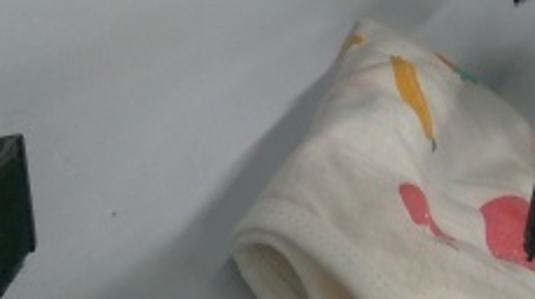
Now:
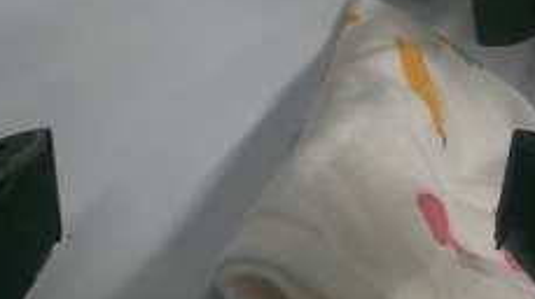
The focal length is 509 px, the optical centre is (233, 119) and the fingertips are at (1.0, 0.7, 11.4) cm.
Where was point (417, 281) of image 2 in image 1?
[393, 251]
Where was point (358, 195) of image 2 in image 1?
[347, 181]
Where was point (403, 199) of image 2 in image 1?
[386, 187]
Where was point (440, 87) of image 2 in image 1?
[431, 98]
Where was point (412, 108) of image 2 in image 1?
[401, 115]
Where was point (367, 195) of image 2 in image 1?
[355, 182]
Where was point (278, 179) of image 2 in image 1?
[284, 168]
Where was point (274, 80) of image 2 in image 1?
[286, 92]
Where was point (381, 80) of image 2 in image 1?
[375, 91]
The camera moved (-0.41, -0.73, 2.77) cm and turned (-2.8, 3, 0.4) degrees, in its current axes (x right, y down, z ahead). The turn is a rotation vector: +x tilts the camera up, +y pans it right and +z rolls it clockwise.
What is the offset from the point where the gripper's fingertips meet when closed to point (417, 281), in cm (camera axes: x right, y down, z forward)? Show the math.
In image 1: (393, 251)
Lens distortion: small
Corrected for the turn = (393, 251) rotated by (2.8, -3, -0.4) degrees = (363, 222)
Shift in y = 222 − 281 = -59 px
Pixels from centre = 222 − 119 = 103 px
Depth = (focal length × move down − pixels from centre × move ahead) ÷ shift = (509 × (-0.73) − 103 × 2.77) ÷ (-59) = (-371.57 − 285.31) ÷ (-59) = -656.88 ÷ (-59) = 11.1 cm
Right of the camera = (x − centre x) × depth ÷ focal length = (417 − 233) × 11.1 ÷ 509 = 4.0 cm
Down from the camera = (y − centre y) × depth ÷ focal length = (281 − 119) × 11.1 ÷ 509 = 3.5 cm
From the fingertips = (right, down, depth) − fingertips = (4.0, 3.5, 11.1) − (1.0, 0.7, 11.4) = (3.0, 2.8, -0.3) cm
Between the fingers? no
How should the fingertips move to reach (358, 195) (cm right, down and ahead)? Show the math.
In image 1: (347, 181)
Lens distortion: small
Corrected for the turn = (347, 181) rotated by (2.8, -3, -0.4) degrees = (319, 155)
Shift in y = 155 − 195 = -40 px
Pixels from centre = 155 − 119 = 36 px
Depth = (focal length × move down − pixels from centre × move ahead) ÷ shift = (509 × (-0.73) − 36 × 2.77) ÷ (-40) = (-371.57 − 99.72) ÷ (-40) = -471.29 ÷ (-40) = 11.8 cm
Right of the camera = (x − centre x) × depth ÷ focal length = (358 − 233) × 11.8 ÷ 509 = 2.9 cm
Down from the camera = (y − centre y) × depth ÷ focal length = (195 − 119) × 11.8 ÷ 509 = 1.8 cm
From the fingertips = (right, down, depth) − fingertips = (2.9, 1.8, 11.8) − (1.0, 0.7, 11.4) = (1.9, 1.1, 0.4) cm
Between the fingers? maybe
